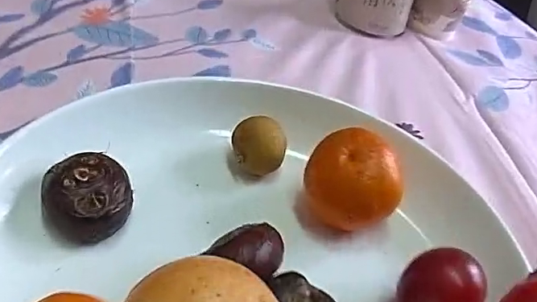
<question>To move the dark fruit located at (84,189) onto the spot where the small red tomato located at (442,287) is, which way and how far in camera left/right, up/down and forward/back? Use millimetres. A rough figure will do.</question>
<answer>141 millimeters to the right, then 38 millimeters down, then 32 millimeters back</answer>
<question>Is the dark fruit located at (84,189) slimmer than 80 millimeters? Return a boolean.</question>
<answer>True</answer>
